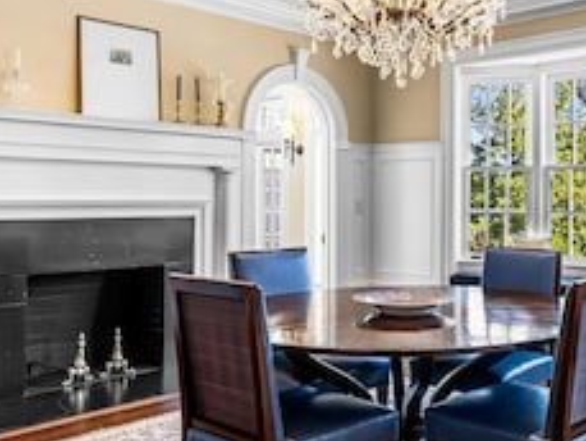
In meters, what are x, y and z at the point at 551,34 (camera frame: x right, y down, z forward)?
(1.93, -1.38, 5.21)

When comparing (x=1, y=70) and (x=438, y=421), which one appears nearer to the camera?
(x=438, y=421)

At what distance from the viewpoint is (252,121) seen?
567cm

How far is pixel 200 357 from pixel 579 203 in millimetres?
3808

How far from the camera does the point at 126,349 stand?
5.38 metres

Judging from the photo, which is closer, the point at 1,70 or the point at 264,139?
the point at 1,70

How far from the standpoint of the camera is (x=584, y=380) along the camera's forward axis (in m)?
2.28

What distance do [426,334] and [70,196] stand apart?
9.43ft

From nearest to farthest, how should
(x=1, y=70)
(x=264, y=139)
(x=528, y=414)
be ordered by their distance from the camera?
(x=528, y=414), (x=1, y=70), (x=264, y=139)

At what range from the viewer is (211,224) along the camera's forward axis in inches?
213

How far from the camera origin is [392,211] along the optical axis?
6371mm

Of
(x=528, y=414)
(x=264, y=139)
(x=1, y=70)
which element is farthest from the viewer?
(x=264, y=139)

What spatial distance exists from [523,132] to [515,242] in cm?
95

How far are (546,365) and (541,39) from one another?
3.00 m

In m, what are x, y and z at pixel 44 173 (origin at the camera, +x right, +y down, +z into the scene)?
(-1.39, -0.29, 4.68)

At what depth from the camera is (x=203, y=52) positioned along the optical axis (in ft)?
17.8

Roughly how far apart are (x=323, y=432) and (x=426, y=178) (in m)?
3.95

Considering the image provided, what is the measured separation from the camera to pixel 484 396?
103 inches

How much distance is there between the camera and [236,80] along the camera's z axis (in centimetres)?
559

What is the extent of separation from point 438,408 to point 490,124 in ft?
12.5

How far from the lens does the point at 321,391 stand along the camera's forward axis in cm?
288

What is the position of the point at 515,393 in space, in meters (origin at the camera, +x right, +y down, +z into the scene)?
(0.82, 0.63, 2.62)
